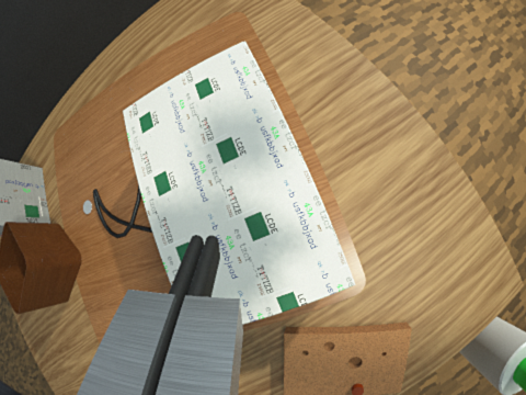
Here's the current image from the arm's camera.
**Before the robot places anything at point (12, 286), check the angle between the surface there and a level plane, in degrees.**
90

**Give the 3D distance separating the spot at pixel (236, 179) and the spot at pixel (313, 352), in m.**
0.20

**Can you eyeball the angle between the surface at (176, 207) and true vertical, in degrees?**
90

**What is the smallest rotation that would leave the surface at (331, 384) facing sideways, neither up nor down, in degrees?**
90

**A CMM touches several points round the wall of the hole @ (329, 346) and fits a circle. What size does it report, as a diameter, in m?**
0.01

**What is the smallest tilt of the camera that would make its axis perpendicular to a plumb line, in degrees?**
77

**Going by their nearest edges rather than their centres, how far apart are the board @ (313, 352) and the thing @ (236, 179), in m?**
0.04

